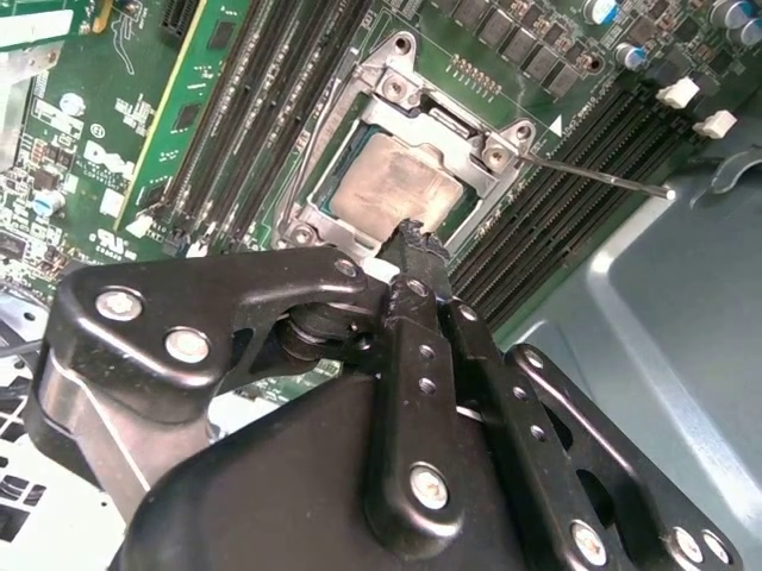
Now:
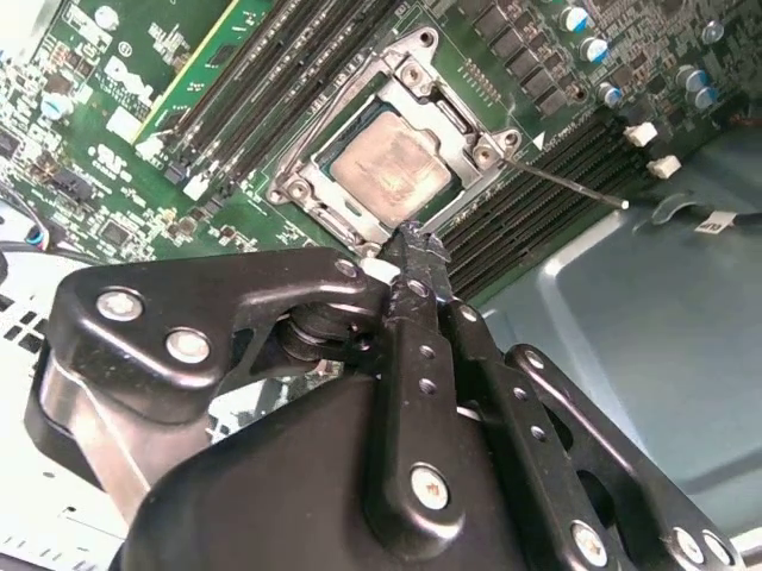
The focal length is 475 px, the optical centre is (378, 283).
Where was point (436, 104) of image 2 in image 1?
[428, 113]
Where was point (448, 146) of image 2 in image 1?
[452, 156]
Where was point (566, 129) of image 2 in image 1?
[585, 106]
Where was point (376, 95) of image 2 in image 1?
[361, 119]
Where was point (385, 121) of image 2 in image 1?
[376, 145]
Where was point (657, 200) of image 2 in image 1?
[715, 164]
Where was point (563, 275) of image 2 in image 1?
[615, 269]
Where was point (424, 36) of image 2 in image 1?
[400, 42]
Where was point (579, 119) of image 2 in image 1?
[599, 92]
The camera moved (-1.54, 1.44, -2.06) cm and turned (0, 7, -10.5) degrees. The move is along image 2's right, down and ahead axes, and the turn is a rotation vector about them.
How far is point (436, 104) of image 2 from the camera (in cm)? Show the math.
Same point in image 1: (428, 113)
Lens distortion: small
With the camera's turn undone = (428, 113) rotated by (0, -7, 10.5) degrees = (400, 121)
Shift in x = 400 - 436 = -36 px
Pixels from centre = 400 - 378 = 22 px
Depth = (focal length × move right - pixels from centre × move ahead) / shift = (475 × (-1.54) - 22 × (-2.06)) / (-36) = (-731.5 - (-45.32)) / (-36) = -686.18 / (-36) = 19.1 cm
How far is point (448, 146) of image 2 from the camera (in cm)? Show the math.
Same point in image 1: (452, 156)
Lens distortion: small
With the camera's turn undone = (452, 156) rotated by (0, -7, 10.5) degrees = (415, 168)
Shift in x = 415 - 448 = -33 px
Pixels from centre = 415 - 378 = 37 px
Depth = (focal length × move right - pixels from centre × move ahead) / shift = (475 × (-1.54) - 37 × (-2.06)) / (-33) = (-731.5 - (-76.22)) / (-33) = -655.28 / (-33) = 19.9 cm
